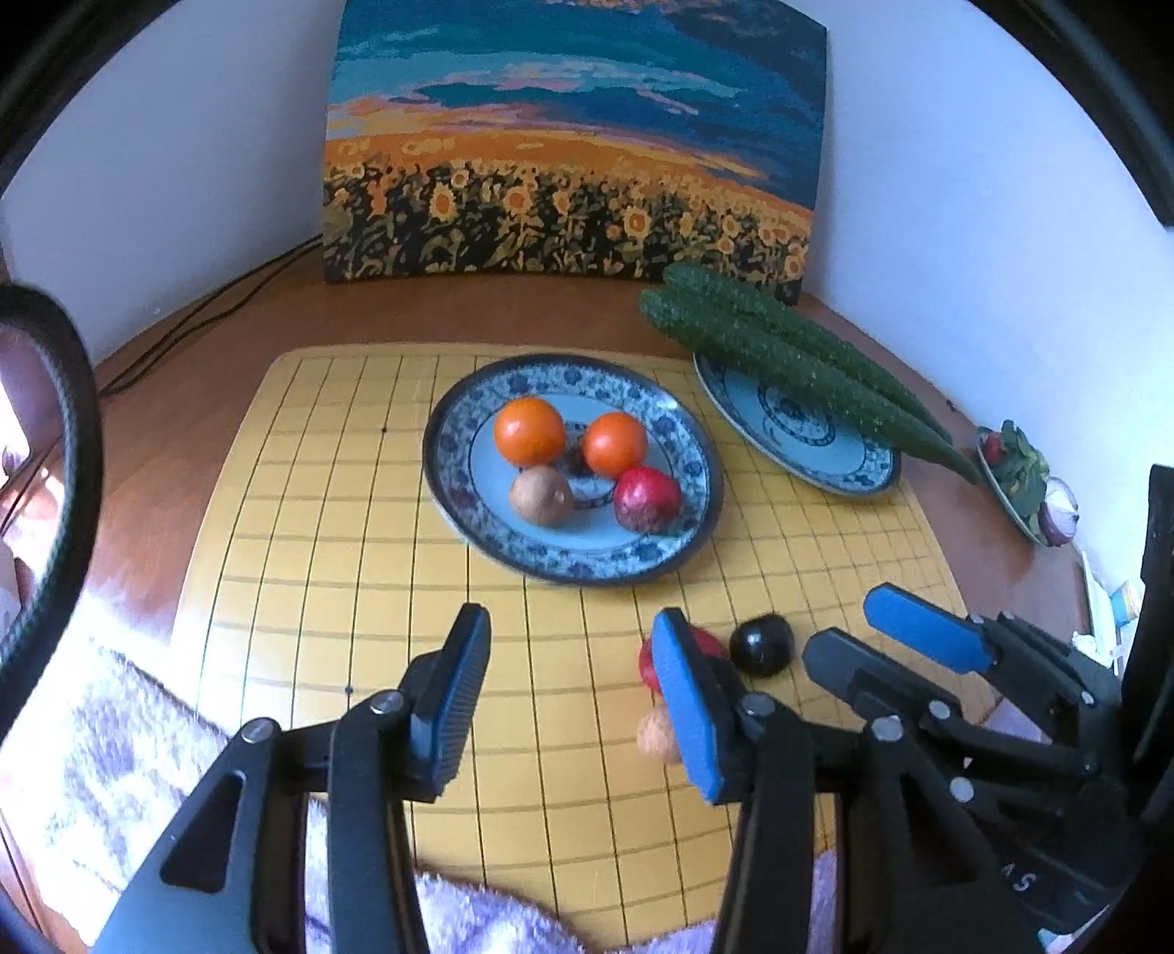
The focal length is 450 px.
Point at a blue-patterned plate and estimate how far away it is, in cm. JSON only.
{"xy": [470, 514], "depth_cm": 19.0}
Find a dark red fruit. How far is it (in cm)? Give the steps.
Pixel: (648, 500)
Endpoints: (615, 486), (676, 516)
Size in pixels = sqrt((676 - 615)^2 + (516 - 486)^2) = 68 px
True size ≈ 3.0 cm
Depth = focal length * true size / size in pixels = 450 * 3.0 / 68 = 19.9 cm
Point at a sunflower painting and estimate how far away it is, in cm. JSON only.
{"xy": [573, 147], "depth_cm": 29.5}
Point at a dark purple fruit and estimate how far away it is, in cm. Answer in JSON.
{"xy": [764, 644], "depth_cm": 16.1}
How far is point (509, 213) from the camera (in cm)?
31.9
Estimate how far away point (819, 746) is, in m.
0.064
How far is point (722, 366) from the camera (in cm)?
29.9
